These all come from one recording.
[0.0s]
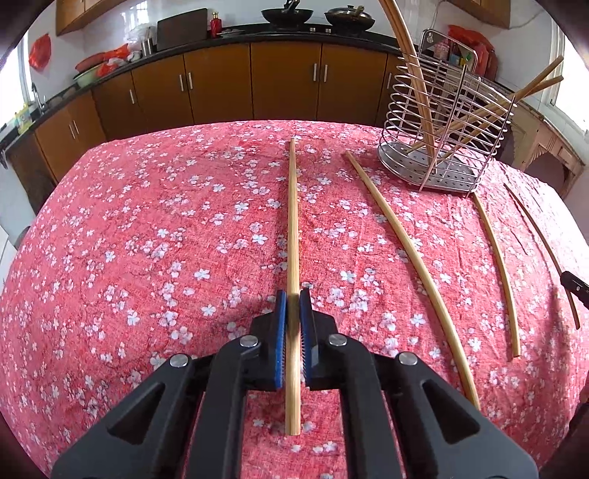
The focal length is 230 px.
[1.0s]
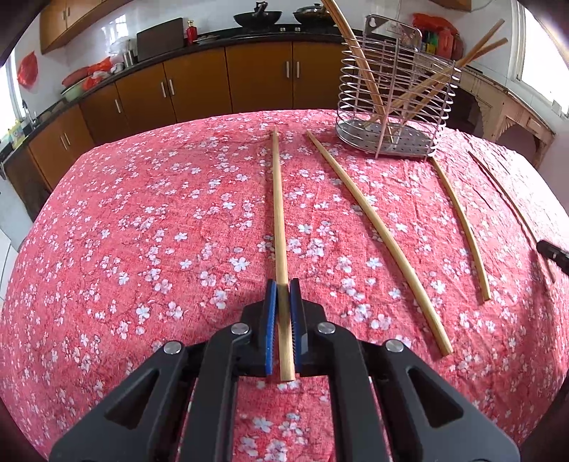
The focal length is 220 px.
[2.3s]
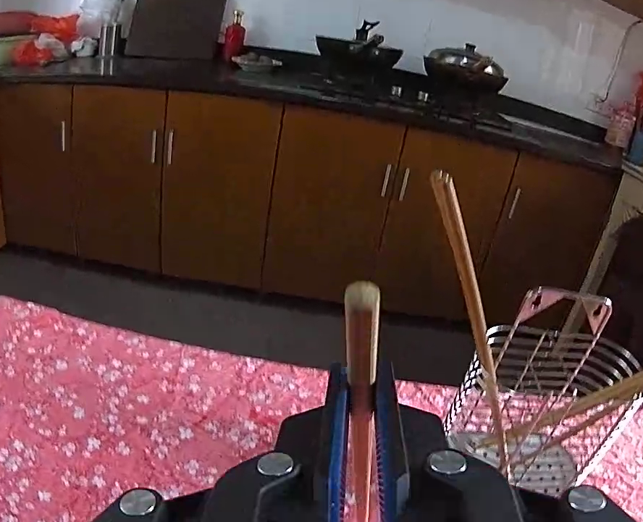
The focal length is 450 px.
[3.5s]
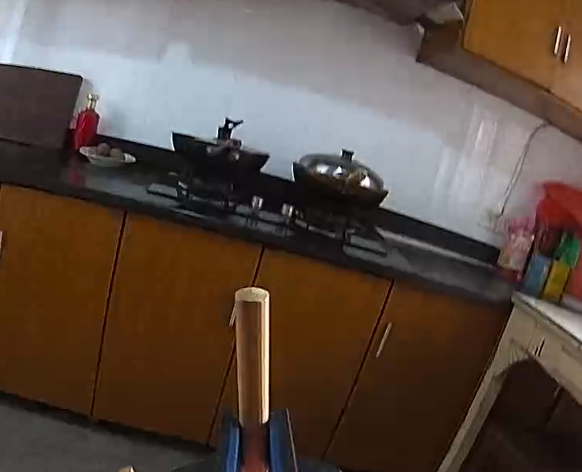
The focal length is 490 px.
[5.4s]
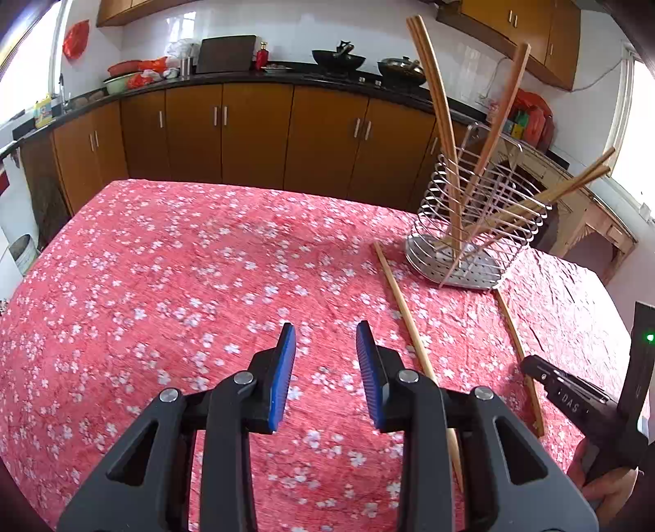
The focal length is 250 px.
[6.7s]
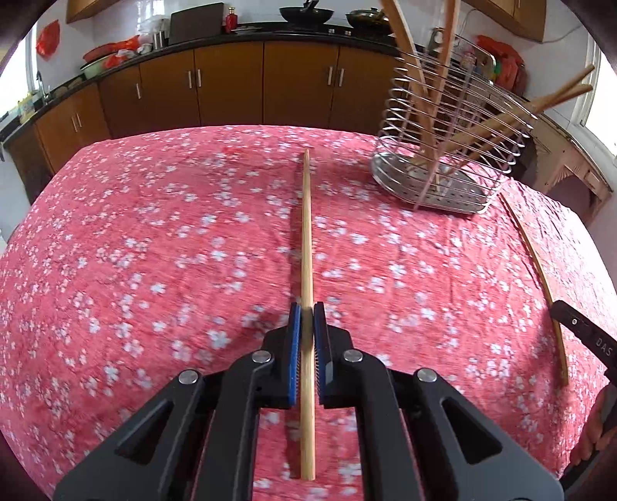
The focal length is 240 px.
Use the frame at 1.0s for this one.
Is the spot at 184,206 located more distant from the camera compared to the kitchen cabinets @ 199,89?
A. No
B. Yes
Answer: A. No
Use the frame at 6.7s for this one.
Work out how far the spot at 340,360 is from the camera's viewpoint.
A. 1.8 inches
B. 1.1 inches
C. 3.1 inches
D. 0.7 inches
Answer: C. 3.1 inches
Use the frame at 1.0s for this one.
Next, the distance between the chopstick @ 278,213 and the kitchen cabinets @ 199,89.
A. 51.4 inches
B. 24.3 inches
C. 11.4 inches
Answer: A. 51.4 inches
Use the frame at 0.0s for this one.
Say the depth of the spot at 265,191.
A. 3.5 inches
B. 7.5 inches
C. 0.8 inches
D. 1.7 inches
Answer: B. 7.5 inches
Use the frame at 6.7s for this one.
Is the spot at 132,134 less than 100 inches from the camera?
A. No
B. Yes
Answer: B. Yes
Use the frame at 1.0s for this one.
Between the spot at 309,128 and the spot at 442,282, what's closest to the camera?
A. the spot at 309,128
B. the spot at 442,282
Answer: B. the spot at 442,282
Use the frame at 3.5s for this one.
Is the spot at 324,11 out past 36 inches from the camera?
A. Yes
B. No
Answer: A. Yes
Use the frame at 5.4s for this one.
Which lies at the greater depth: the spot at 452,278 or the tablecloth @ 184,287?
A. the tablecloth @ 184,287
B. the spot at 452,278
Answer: B. the spot at 452,278
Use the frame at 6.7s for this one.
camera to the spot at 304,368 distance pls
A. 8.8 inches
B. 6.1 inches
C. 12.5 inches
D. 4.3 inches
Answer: D. 4.3 inches
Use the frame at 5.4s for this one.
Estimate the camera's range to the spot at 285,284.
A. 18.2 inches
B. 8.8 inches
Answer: B. 8.8 inches
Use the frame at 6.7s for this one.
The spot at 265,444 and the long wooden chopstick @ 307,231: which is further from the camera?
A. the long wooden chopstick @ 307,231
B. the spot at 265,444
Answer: A. the long wooden chopstick @ 307,231
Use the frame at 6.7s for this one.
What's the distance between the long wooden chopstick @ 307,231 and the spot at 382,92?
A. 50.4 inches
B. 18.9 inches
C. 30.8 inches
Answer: A. 50.4 inches
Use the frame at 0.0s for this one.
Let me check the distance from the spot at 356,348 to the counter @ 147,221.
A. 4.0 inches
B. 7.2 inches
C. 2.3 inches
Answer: B. 7.2 inches
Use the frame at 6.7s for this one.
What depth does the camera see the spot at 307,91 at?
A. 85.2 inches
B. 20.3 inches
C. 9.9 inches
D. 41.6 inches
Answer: D. 41.6 inches
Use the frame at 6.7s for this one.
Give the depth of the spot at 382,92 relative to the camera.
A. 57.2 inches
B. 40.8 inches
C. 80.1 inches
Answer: B. 40.8 inches
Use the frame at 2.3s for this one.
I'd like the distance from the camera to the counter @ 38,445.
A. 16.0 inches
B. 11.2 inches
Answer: B. 11.2 inches
